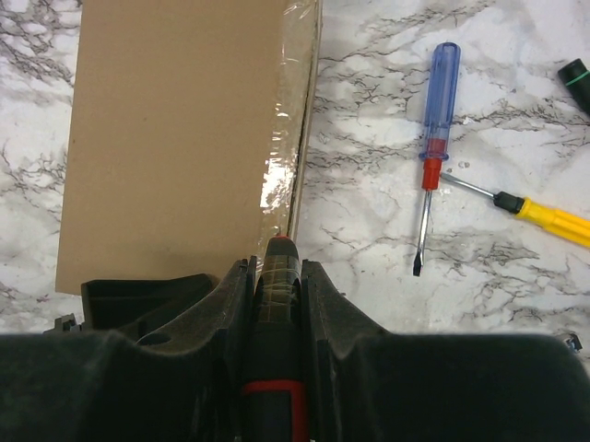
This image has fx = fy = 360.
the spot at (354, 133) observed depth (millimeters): 318
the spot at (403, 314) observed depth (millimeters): 317
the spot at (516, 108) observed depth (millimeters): 303
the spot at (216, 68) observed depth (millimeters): 263
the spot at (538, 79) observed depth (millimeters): 300
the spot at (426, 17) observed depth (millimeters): 309
